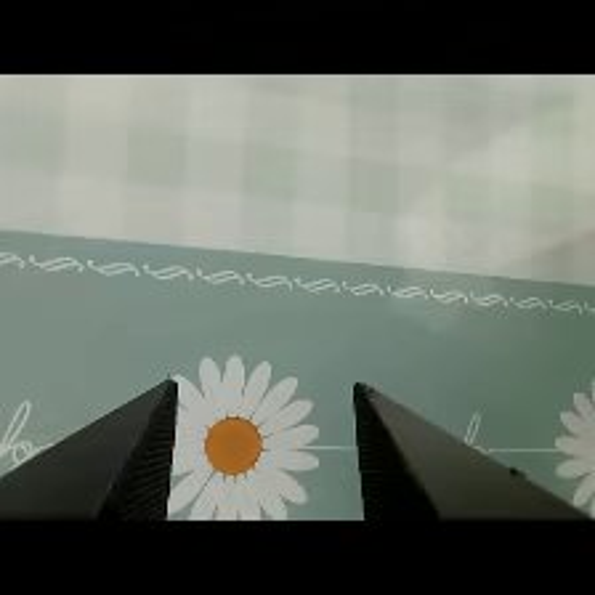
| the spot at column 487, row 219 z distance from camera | 0.48m |
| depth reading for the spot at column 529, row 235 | 0.50m |
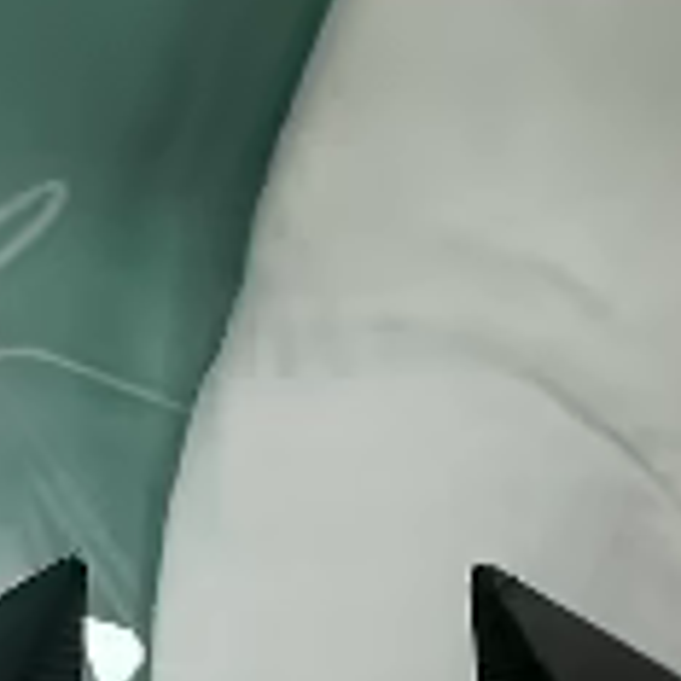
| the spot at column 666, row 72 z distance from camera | 0.28m |
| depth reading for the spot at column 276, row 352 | 0.25m |
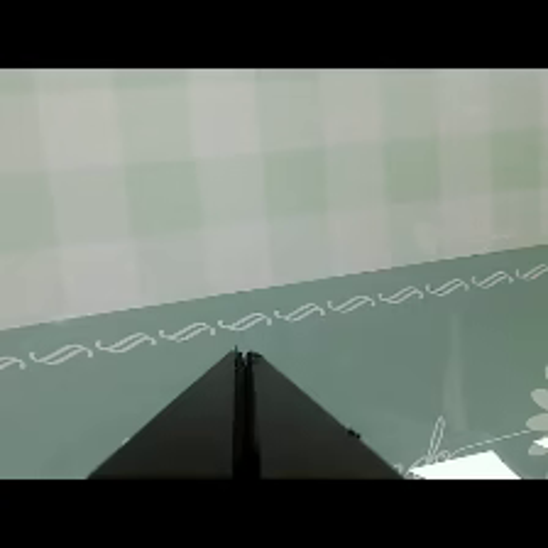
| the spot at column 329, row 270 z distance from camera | 0.35m |
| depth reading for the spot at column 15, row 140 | 0.29m |
